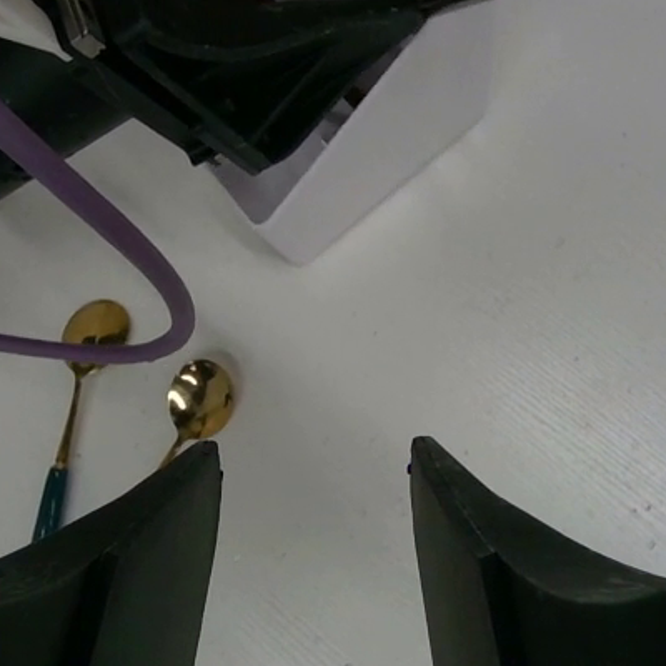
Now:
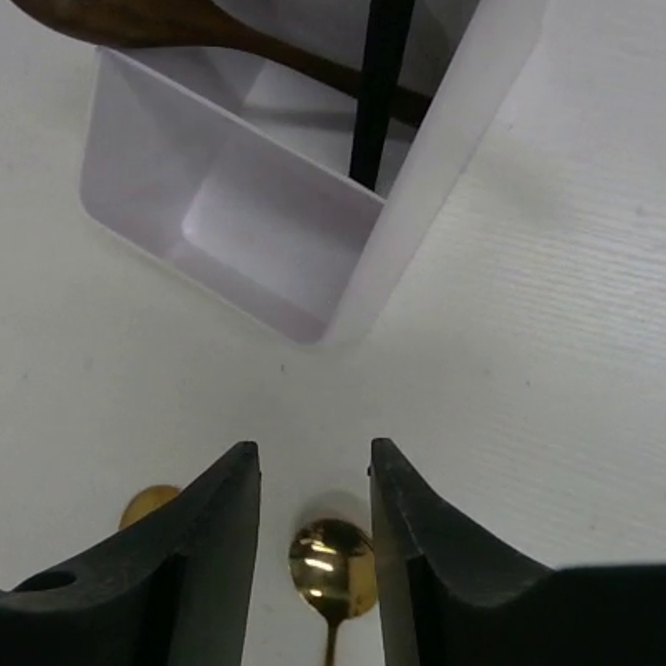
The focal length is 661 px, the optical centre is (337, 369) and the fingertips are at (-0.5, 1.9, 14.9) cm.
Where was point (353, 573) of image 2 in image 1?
[208, 391]
